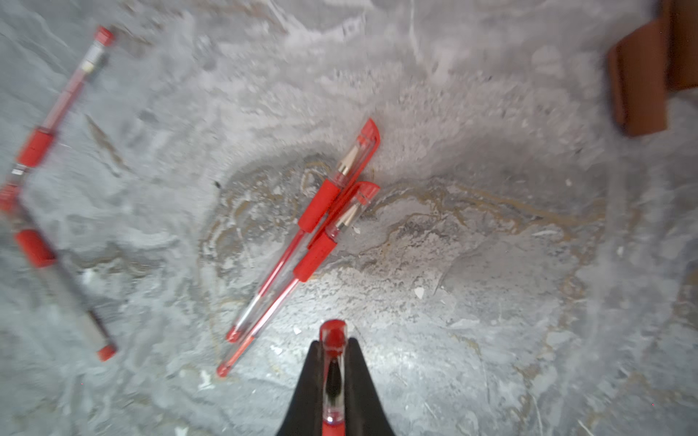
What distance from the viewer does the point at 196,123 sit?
157 mm

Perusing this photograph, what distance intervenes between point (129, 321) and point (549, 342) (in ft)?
0.869

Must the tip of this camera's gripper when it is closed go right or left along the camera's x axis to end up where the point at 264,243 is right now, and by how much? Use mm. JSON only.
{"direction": "left", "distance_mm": 41}

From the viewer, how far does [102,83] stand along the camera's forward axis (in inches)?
6.71

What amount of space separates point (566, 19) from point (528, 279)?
115mm

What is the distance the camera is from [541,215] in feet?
0.391

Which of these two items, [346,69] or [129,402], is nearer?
[346,69]

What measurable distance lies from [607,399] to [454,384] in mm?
68

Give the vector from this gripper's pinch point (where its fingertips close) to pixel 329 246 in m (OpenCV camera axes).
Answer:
(0.000, -0.034, 0.039)

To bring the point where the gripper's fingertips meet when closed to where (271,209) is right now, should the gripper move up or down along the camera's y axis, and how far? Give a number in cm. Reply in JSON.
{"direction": "up", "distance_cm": 5.3}

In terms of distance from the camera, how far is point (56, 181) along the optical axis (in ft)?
0.610

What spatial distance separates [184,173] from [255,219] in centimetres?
5.8

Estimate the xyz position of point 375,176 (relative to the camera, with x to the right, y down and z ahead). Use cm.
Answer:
(2.4, -2.0, 13.5)

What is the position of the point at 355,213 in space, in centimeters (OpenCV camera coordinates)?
(1.3, 0.0, 13.2)

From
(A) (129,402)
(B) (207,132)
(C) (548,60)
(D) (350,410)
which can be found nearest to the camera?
(D) (350,410)

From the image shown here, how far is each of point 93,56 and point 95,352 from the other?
0.670ft

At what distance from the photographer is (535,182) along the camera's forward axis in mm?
119

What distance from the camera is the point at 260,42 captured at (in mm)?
144

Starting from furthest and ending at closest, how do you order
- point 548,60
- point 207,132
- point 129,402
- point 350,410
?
point 129,402 → point 207,132 → point 548,60 → point 350,410

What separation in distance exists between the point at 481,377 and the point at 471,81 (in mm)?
145

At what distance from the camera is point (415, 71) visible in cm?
12.7

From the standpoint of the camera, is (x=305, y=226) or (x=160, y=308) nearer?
(x=305, y=226)

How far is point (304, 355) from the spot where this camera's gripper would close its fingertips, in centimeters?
6.7

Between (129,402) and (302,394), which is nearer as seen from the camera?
(302,394)

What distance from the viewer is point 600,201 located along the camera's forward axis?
0.114 metres

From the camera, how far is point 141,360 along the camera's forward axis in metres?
0.179

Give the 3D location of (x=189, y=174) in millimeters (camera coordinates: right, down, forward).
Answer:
(-93, -24, 160)
